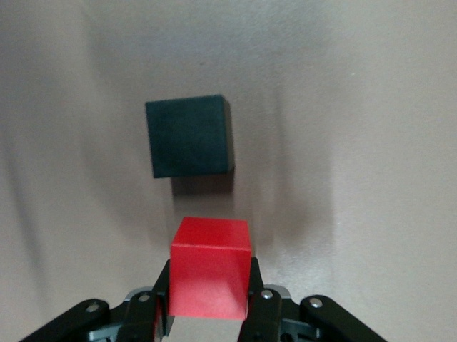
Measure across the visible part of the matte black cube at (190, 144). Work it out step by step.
True span ≈ 3.1 cm
Opposite edges: (186, 98), (194, 176)
Apparent span = sqrt((194 - 186)^2 + (176 - 98)^2) = 78 px
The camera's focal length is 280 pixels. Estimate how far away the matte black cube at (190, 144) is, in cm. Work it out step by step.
Distance = focal length * true span / apparent span = 280 * 3.1 / 78 = 11.1 cm
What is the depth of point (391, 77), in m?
0.142
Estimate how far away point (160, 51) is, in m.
0.151
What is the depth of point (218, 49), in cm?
14.7
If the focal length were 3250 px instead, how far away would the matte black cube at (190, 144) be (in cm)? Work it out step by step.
Distance = focal length * true span / apparent span = 3250 * 3.1 / 78 = 129.2 cm
